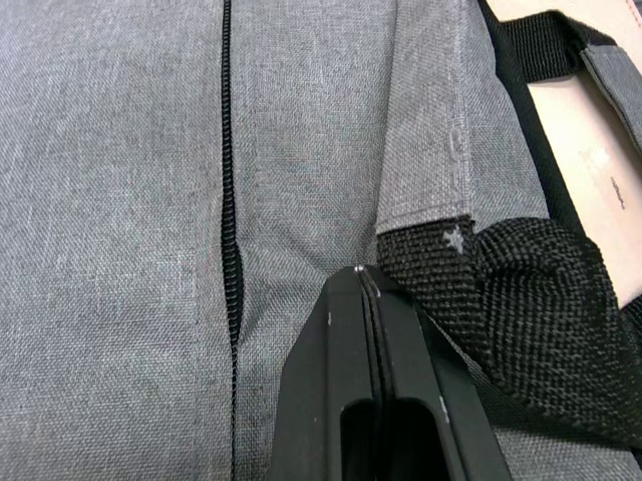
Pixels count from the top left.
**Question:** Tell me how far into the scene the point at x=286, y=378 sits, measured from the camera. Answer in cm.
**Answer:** 6.5 centimetres

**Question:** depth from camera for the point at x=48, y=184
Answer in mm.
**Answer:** 107 millimetres

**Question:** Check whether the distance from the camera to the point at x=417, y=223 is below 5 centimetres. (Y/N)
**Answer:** N

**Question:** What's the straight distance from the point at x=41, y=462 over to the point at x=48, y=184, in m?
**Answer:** 0.068 metres

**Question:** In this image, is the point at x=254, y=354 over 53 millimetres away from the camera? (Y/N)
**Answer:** Y

